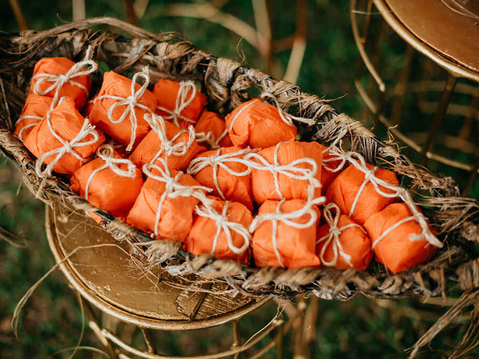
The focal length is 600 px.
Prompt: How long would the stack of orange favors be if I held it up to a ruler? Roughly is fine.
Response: 28 centimeters

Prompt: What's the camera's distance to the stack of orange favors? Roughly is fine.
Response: 38 centimeters

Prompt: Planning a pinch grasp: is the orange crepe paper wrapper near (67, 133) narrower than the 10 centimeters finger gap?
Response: yes

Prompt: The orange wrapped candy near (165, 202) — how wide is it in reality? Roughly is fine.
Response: 4 centimeters

